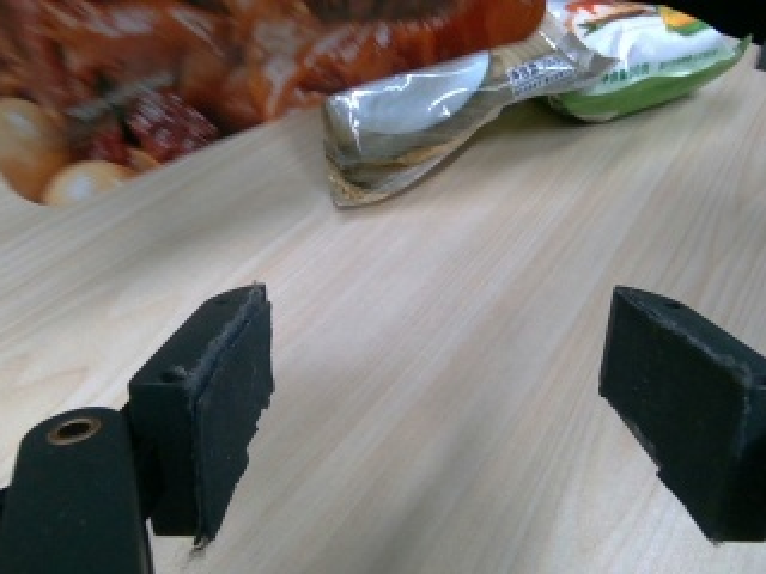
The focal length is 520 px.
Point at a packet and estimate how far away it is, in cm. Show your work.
Location: (400, 120)
Endpoints: (327, 158), (600, 56)
Size in pixels = sqrt((600 - 327)**2 + (158 - 56)**2) = 291 px
Real size ~ 14.4 cm
Depth = focal length * real size / size in pixels = 520 * 14.4 / 291 = 25.7 cm
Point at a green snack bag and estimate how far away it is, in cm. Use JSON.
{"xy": [673, 53], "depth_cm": 27.8}
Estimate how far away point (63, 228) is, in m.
0.23
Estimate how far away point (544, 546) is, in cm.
15.7
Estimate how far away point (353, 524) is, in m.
0.16
